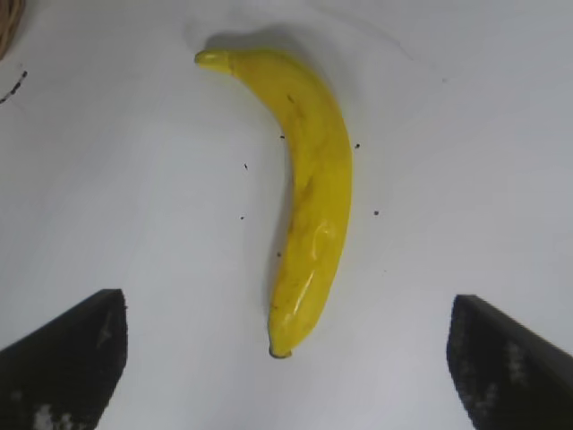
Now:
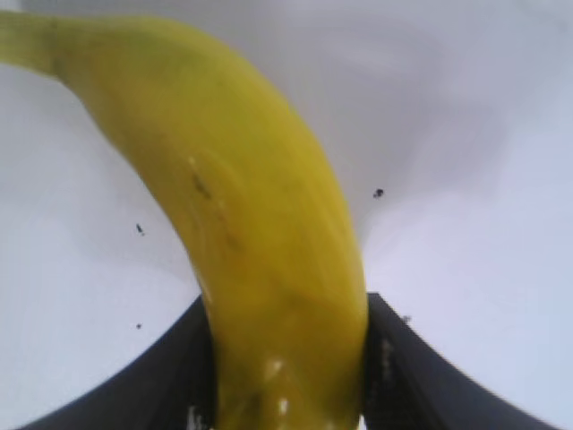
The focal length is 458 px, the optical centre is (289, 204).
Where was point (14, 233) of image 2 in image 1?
[180, 175]
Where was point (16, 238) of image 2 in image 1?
[180, 178]
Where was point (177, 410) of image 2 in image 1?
on the gripper
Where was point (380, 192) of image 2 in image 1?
[359, 147]
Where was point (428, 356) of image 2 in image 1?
on the gripper
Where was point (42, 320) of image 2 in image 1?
[187, 224]
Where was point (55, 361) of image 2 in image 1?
[191, 248]
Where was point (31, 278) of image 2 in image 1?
[185, 200]
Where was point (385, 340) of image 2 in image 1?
on the gripper
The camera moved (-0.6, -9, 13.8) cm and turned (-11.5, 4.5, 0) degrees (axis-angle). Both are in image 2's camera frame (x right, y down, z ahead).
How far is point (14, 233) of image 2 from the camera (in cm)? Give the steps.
In image 1: (180, 175)
Lens distortion: small
Corrected for the turn = (180, 175) rotated by (11.5, -4.5, 0) degrees = (137, 78)
Shift in y = 78 - 233 = -155 px
Pixels from centre = 78 - 204 = -126 px
Depth = (focal length × move down - pixels from centre × move ahead) / shift = (458 × (-9) - (-126) × 13.8) / (-155) = (-4122 - (-1738.8)) / (-155) = -2383.2 / (-155) = 15.4 cm
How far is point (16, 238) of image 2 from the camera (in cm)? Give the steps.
In image 1: (180, 178)
Lens distortion: small
Corrected for the turn = (180, 178) rotated by (11.5, -4.5, 0) degrees = (137, 82)
Shift in y = 82 - 238 = -156 px
Pixels from centre = 82 - 204 = -122 px
Depth = (focal length × move down - pixels from centre × move ahead) / shift = (458 × (-9) - (-122) × 13.8) / (-156) = (-4122 - (-1683.6)) / (-156) = -2438.4 / (-156) = 15.6 cm
